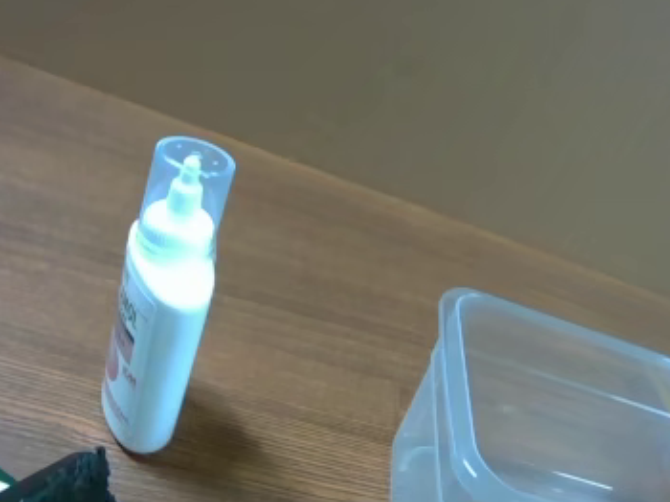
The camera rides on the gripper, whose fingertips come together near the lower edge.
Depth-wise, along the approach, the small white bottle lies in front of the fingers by 13.6cm.
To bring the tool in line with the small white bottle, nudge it left.
